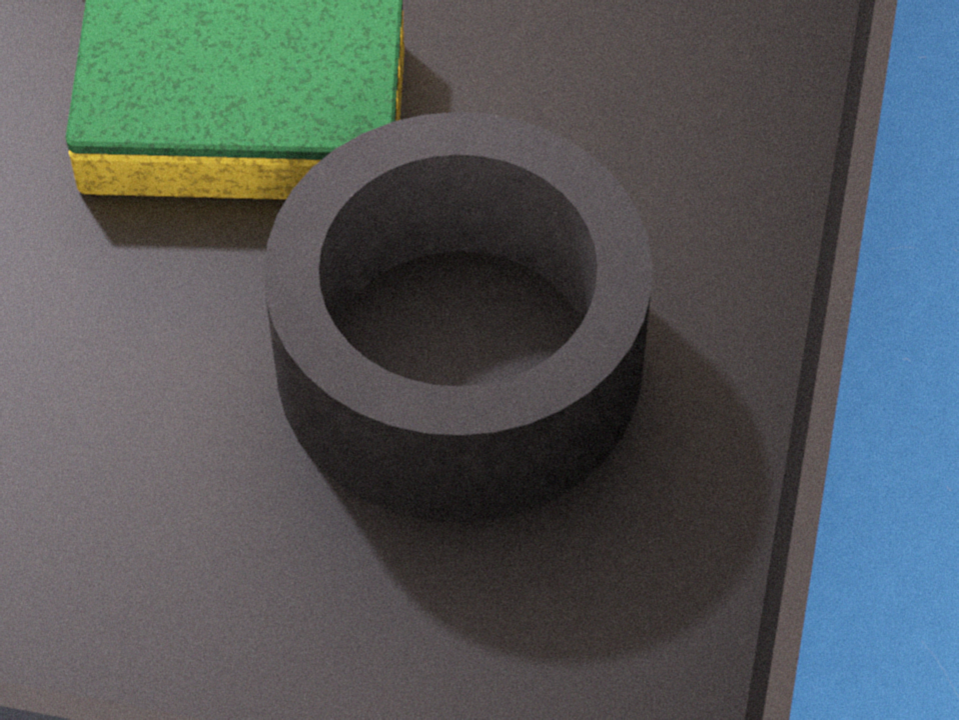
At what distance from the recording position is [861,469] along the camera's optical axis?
714mm

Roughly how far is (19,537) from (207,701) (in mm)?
74

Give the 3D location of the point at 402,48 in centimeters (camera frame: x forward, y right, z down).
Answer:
(77.4, -2.4, -9.5)

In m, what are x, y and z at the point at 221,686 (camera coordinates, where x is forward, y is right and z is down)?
(0.676, -0.069, 0.087)

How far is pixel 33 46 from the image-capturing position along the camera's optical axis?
79.1cm

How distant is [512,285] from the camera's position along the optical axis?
743mm

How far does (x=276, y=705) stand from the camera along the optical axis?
0.673m

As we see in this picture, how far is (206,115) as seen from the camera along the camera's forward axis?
743 mm

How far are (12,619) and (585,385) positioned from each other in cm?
16.8

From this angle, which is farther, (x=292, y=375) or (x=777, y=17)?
(x=777, y=17)

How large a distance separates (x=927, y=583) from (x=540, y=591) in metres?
0.106

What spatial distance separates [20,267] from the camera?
0.747 m

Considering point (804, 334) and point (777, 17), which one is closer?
point (804, 334)

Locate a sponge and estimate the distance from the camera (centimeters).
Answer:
(227, 92), 74.7 centimeters

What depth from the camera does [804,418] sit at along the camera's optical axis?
1.881 ft

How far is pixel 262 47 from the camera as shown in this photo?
0.756 meters

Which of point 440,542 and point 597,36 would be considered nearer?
point 440,542

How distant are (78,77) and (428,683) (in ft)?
0.700
